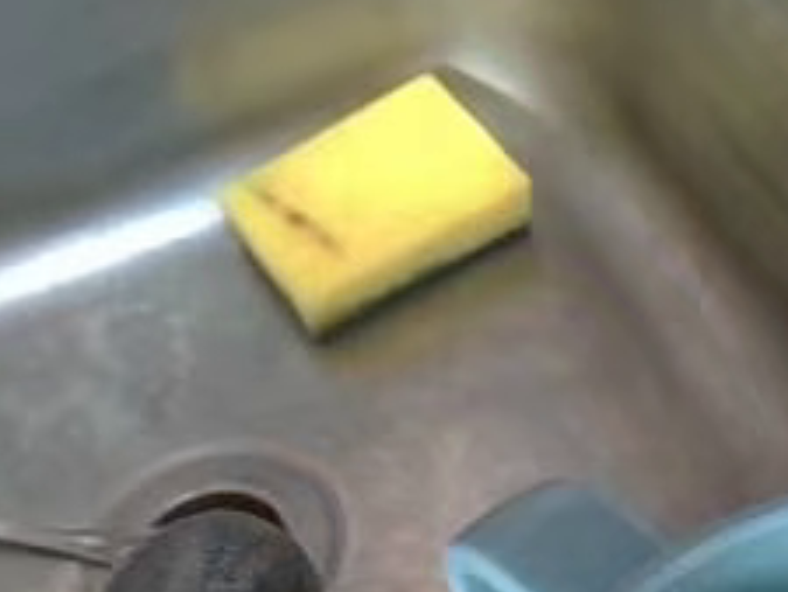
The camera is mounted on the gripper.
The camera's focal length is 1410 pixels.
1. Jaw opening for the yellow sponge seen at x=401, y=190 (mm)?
Maybe 92 mm.
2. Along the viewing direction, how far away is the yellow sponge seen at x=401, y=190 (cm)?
The yellow sponge seen at x=401, y=190 sits about 49.6 cm away.
